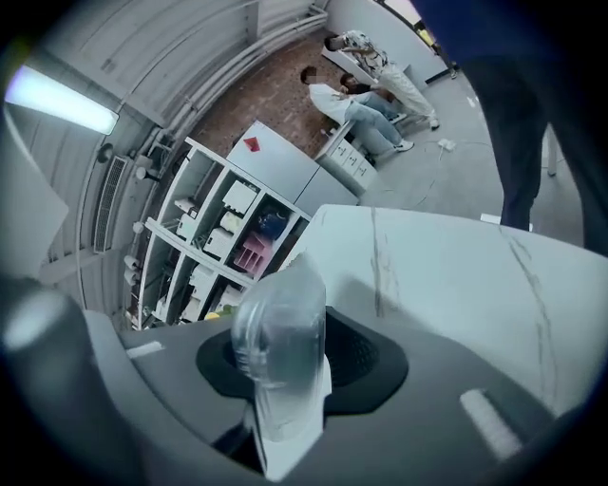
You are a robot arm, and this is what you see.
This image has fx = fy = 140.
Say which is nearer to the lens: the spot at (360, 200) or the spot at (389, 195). the spot at (389, 195)
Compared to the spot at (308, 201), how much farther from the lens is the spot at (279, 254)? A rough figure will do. 0.5 metres
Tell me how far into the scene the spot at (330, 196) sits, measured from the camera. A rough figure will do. 1.6 metres
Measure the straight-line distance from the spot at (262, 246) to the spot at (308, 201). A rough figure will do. 0.7 metres
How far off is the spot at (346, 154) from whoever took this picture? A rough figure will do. 1.5 metres
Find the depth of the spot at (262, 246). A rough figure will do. 1.5 metres
